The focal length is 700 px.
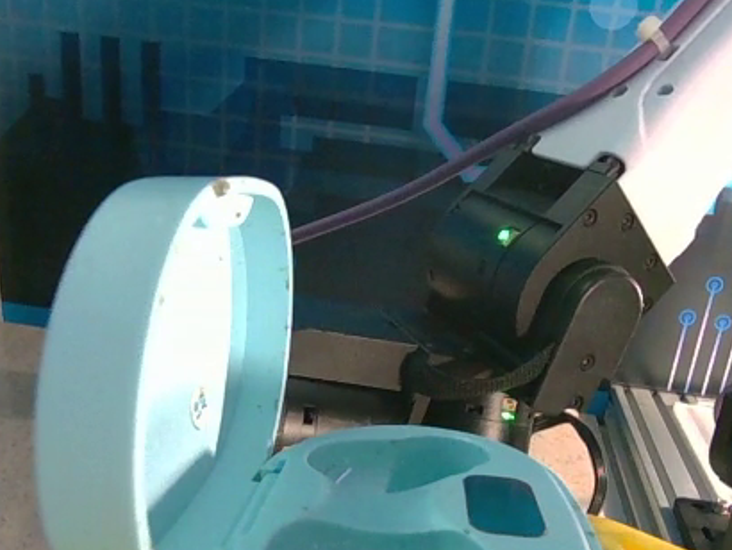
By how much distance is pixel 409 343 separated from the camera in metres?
0.24

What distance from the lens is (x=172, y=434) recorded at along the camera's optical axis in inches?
3.18

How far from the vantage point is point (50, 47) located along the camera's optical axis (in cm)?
73.6

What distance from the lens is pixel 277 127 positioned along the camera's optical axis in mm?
722

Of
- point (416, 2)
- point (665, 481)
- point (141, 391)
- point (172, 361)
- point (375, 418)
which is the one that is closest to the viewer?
point (141, 391)

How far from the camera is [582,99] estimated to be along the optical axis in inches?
10.78

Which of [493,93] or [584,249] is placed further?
[493,93]

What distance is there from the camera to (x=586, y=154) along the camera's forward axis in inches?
9.97

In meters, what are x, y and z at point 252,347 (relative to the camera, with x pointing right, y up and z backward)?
(-0.017, -0.011, -0.105)

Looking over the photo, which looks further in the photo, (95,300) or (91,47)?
(91,47)

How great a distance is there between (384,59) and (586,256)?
49.5 cm

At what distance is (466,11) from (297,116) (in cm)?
19.4

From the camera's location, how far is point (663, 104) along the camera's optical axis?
24.7 centimetres

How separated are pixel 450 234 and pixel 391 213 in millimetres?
454

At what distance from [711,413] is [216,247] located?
2.376ft

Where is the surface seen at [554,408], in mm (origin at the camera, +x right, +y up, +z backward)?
(67, -47, -241)

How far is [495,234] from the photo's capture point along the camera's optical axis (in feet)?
0.83

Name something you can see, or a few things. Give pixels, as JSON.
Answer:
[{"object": "lid", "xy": [161, 381]}]
